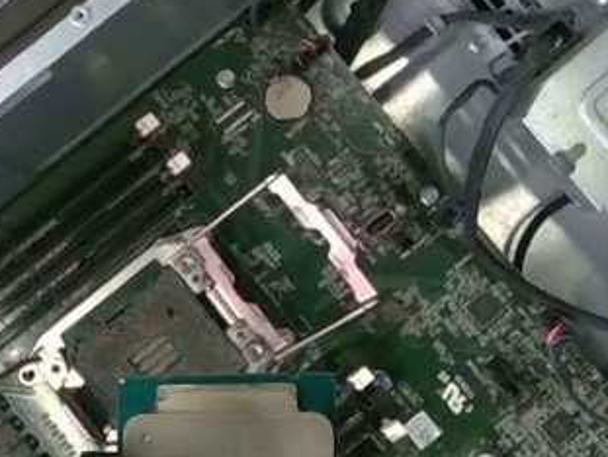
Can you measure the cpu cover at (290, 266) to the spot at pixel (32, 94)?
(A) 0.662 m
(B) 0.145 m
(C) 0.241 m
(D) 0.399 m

B

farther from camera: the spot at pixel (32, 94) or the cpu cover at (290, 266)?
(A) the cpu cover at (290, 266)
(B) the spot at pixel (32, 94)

A

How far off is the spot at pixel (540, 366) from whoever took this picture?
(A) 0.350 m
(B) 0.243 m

A

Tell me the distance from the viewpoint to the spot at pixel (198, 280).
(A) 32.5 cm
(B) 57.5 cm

A

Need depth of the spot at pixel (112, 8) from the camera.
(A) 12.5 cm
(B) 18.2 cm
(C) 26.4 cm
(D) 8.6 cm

B

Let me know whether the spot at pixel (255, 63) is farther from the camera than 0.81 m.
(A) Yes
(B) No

B

